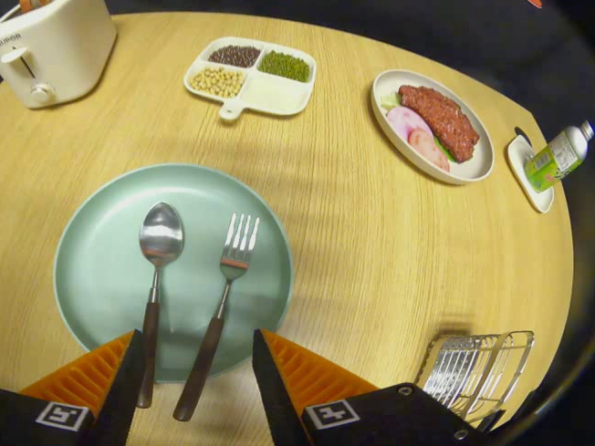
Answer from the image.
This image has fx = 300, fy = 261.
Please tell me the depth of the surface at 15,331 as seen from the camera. roughly 18.4 cm
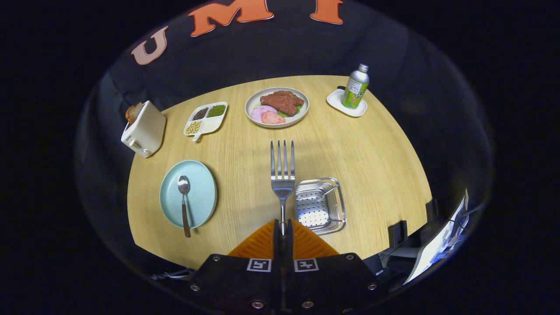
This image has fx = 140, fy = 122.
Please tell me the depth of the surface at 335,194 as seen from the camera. roughly 28.2 cm
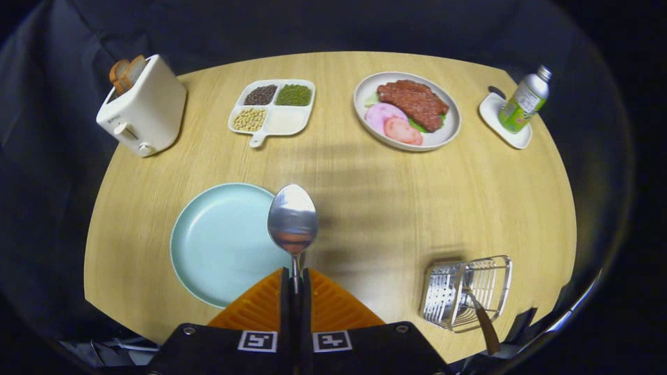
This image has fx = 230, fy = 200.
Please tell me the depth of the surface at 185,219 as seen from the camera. roughly 31.1 cm
